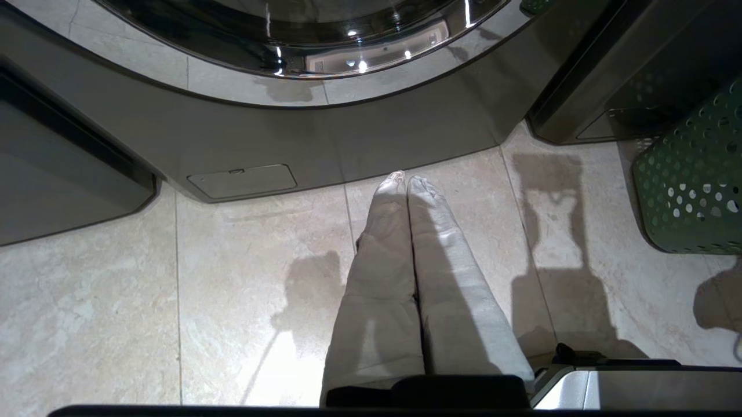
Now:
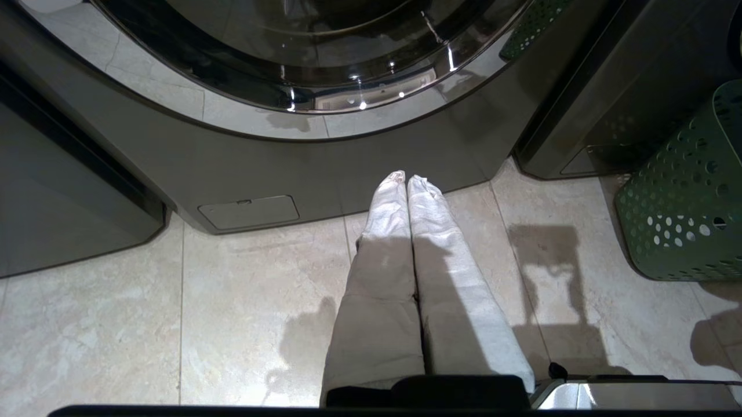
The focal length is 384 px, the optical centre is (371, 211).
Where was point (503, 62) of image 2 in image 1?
[526, 17]
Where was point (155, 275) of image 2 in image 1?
[148, 246]
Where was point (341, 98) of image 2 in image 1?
[337, 57]
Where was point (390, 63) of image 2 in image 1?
[395, 16]
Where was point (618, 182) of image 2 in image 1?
[638, 147]
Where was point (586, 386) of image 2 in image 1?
[596, 373]
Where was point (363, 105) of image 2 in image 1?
[363, 67]
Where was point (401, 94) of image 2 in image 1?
[407, 53]
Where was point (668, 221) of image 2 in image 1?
[691, 194]
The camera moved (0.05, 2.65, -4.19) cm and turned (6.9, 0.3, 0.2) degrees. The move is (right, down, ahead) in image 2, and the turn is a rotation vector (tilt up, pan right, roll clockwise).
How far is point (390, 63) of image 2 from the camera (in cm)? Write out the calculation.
In image 1: (395, 16)
Lens distortion: small
Corrected for the turn = (395, 16) rotated by (-6.9, -0.3, -0.2) degrees = (391, 71)
Disparity in y = 71 − 63 = 8 px, too small to triangulate
Estimated depth ≈ 44.7 cm
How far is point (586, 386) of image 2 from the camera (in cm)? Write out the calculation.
In image 1: (596, 373)
Lens distortion: small
Corrected for the turn = (596, 373) rotated by (-6.9, -0.3, -0.2) degrees = (608, 429)
Disparity in y = 429 − 386 = 43 px
Pixels from centre = 429 − 211 = 218 px
Depth = (focal length × move down − pixels from centre × move ahead) / disparity = (384 × 2.65 − 218 × (-4.19)) / 43 = (1017.6 − (-913.42)) / 43 = 1931.02 / 43 = 44.9 cm
